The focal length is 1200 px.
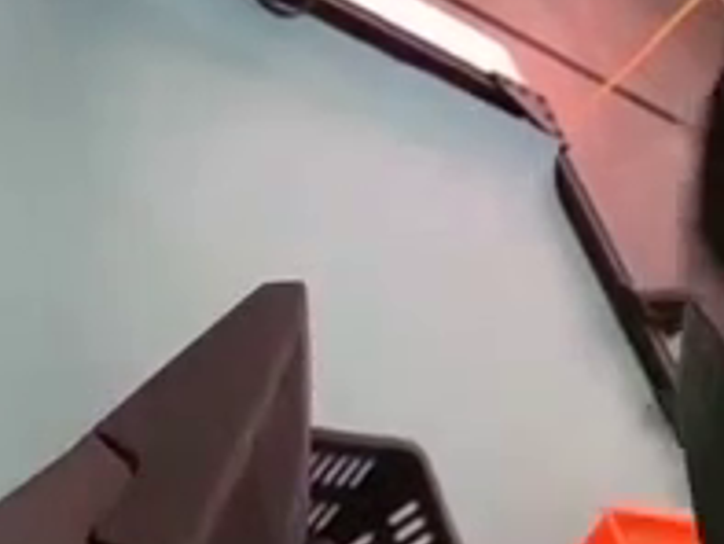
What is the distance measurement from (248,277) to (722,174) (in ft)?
0.92

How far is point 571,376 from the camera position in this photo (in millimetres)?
709

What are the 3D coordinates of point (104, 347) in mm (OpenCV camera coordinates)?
(-98, 28, 467)

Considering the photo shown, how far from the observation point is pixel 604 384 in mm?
731

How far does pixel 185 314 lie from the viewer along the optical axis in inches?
20.14

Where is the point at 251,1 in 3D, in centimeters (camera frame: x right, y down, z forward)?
(-7.1, -17.6, 76.3)

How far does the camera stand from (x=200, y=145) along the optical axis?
0.61 meters

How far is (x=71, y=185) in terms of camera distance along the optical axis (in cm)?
51.8

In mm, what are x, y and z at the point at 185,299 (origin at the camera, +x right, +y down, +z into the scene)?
(-75, 11, 519)

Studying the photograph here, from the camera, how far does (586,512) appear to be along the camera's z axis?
618 millimetres

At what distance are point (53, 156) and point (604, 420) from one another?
0.35 m

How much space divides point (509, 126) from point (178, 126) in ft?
1.22

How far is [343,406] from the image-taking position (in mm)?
543

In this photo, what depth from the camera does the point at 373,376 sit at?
574 millimetres

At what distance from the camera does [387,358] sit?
1.945 ft

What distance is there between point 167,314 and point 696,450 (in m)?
0.42

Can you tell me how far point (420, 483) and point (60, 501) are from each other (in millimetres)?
392
